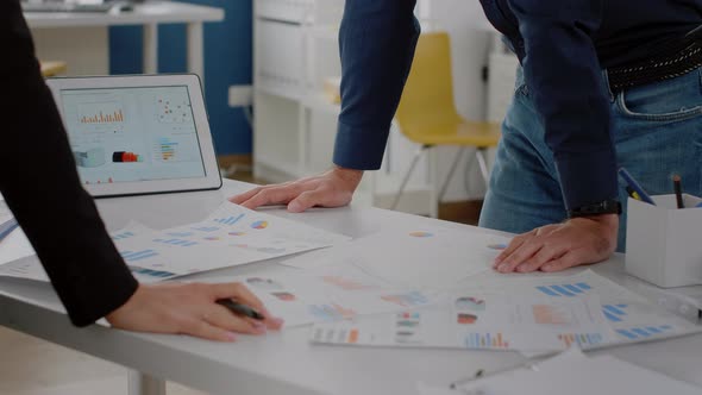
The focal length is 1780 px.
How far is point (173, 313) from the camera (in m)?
1.698
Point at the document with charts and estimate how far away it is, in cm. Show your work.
Location: (477, 324)
Edge pixels: (311, 333), (603, 317)
Size in the image = sqrt((603 - 311)^2 + (333 - 317)^2) = 292 px
Real size: about 28.6 cm
Distance from the camera = focal length * real size / size in the image = 1780 * 28.6 / 292 = 174.3 cm
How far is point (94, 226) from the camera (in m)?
1.684
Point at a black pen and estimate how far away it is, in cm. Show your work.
Location: (240, 308)
Edge pixels: (218, 300), (264, 318)
Size in the image = sqrt((264 - 218)^2 + (318 - 300)^2) = 49 px
Real size: about 4.8 cm
Distance from the camera = focal length * real size / size in the image = 1780 * 4.8 / 49 = 174.4 cm
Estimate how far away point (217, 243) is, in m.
2.007
